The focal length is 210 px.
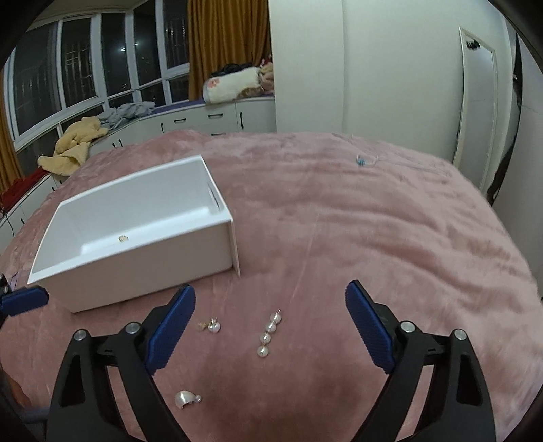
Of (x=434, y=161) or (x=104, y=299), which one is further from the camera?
(x=434, y=161)

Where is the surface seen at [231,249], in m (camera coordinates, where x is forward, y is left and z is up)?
(0.239, 0.046, -0.027)

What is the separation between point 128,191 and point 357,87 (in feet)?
3.788

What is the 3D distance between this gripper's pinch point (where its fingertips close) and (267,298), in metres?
0.113

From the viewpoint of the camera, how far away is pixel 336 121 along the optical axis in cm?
102.4

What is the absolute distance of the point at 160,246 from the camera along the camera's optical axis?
190mm

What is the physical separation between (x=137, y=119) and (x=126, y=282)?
2061mm

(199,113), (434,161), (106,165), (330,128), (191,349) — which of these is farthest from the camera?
(199,113)

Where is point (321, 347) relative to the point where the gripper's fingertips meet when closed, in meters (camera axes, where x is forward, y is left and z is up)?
(0.050, -0.050, -0.085)

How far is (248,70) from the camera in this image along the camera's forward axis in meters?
1.202

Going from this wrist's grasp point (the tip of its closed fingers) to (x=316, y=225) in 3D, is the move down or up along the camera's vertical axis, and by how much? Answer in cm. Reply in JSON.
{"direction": "up", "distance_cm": 3.7}

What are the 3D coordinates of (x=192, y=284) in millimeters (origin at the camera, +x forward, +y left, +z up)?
(251, 103, -76)

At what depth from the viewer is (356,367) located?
0.513 feet

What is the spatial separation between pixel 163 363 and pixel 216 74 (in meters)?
1.761

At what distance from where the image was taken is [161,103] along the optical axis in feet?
6.570

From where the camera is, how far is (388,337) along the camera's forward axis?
63mm

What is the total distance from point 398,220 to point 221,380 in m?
0.338

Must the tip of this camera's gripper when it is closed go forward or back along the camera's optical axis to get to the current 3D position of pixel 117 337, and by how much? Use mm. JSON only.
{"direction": "back", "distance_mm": 74}

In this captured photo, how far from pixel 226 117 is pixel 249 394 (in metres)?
1.658

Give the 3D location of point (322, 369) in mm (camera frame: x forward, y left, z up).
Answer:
(162, -49, -137)

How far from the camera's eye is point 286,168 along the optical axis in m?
0.449

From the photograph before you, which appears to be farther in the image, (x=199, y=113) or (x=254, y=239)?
(x=199, y=113)

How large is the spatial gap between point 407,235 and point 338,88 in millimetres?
985

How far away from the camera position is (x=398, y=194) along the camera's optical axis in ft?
1.143

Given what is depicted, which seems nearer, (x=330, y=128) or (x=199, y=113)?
(x=330, y=128)

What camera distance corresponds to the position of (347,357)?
6.54 inches

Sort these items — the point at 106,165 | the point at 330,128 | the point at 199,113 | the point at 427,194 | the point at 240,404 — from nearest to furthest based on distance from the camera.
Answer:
1. the point at 240,404
2. the point at 427,194
3. the point at 106,165
4. the point at 330,128
5. the point at 199,113
